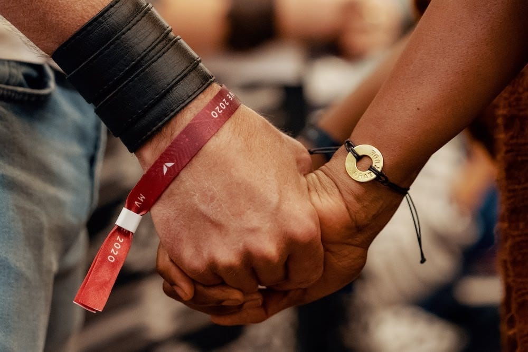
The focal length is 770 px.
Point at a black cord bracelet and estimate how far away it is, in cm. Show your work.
Location: (379, 179)
Edges: (339, 146), (426, 259)
Apparent span = √((426 − 339)² + (259 − 146)²) = 143 px
Actual span ≈ 7.8 cm
Distance = focal length × actual span ÷ apparent span = 770 × 7.8 ÷ 143 = 42.0 cm
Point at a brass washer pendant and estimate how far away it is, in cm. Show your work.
Location: (354, 162)
Edges: (350, 177), (377, 149)
Apparent span = √((377 − 350)² + (177 − 149)²) = 39 px
Actual span ≈ 2.1 cm
Distance = focal length × actual span ÷ apparent span = 770 × 2.1 ÷ 39 = 41.5 cm
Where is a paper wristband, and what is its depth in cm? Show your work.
Location: (149, 197)
Edges: (78, 303), (225, 87)
Apparent span = √((225 − 78)² + (303 − 87)²) = 261 px
Actual span ≈ 13.5 cm
Distance = focal length × actual span ÷ apparent span = 770 × 13.5 ÷ 261 = 39.8 cm
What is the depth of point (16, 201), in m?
0.406
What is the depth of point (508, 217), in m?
0.424
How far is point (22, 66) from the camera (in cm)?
42.1
